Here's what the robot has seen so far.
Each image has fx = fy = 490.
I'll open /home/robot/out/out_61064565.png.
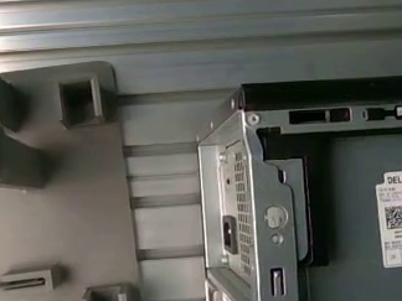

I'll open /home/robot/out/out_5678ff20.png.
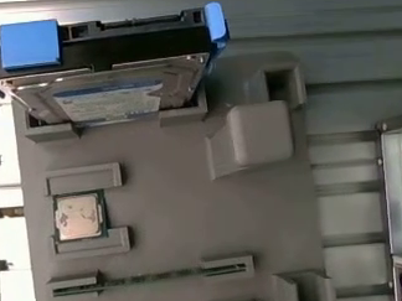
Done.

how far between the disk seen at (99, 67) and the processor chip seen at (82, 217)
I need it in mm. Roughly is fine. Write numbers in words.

One hundred fifty-seven millimetres

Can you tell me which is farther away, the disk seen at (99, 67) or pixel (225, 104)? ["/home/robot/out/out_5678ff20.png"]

Pixel (225, 104)

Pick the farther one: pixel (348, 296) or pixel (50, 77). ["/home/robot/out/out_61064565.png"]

Pixel (50, 77)

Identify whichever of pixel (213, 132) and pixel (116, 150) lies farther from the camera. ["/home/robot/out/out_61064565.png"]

Pixel (116, 150)

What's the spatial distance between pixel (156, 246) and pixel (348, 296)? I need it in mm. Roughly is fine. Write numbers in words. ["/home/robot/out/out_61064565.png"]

One hundred seventy-six millimetres

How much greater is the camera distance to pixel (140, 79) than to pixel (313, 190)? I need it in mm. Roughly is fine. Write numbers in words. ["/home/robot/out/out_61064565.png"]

One hundred sixty-five millimetres

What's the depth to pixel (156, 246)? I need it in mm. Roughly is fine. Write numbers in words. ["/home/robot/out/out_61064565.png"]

Three hundred sixty-seven millimetres

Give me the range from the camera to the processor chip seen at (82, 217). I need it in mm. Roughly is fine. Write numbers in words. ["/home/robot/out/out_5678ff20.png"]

Three hundred forty-five millimetres

